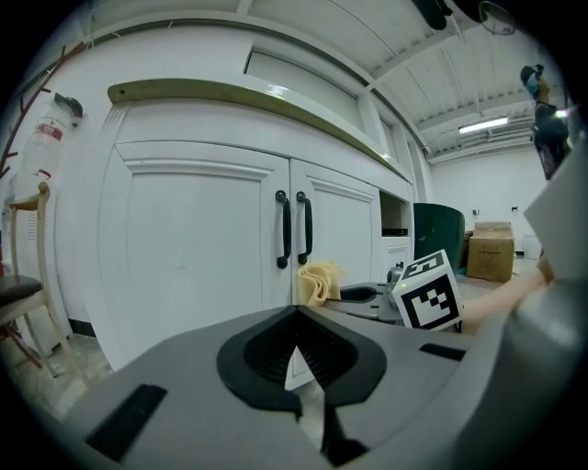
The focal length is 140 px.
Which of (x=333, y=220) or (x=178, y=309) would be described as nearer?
(x=178, y=309)

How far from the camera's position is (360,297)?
211 millimetres

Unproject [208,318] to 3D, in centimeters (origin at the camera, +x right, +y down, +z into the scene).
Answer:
(-12.2, 11.8, 16.4)

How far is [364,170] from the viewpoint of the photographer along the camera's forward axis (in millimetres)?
328

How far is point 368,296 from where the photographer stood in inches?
7.79

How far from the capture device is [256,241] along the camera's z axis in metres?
0.201

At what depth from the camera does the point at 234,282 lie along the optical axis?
0.185m

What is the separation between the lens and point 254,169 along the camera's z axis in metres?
0.197

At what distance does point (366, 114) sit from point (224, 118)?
228.3 cm

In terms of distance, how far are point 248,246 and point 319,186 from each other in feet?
0.559

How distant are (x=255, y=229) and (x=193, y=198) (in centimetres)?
9.7

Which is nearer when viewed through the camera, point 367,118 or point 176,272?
point 176,272

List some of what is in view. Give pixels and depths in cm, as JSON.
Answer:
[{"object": "cloth", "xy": [318, 281], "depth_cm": 19.7}]

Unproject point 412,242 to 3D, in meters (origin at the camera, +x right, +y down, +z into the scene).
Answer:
(0.538, 0.030, 0.513)

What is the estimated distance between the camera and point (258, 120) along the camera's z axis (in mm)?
195

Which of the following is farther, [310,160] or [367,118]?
[367,118]

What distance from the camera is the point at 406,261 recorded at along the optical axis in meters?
0.474

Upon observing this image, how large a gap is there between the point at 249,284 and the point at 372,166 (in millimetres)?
434
